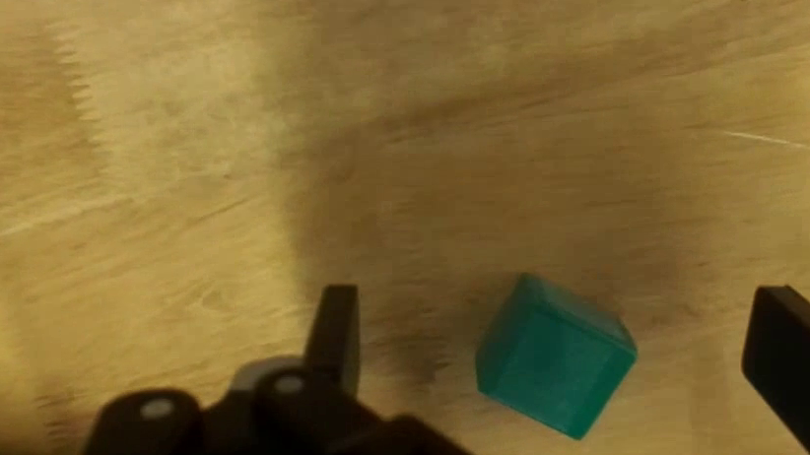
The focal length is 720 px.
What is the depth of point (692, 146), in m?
0.209
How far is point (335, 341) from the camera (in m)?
0.129
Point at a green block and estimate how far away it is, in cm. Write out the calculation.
Position in the image: (557, 353)
Opposite edges: (490, 324), (615, 389)
Size in the image = √((615 − 490)² + (389 − 324)²) = 141 px
Actual size ≈ 4.1 cm
Distance = focal length × actual size ÷ size in the image = 720 × 4.1 ÷ 141 = 20.9 cm
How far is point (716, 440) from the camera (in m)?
0.232
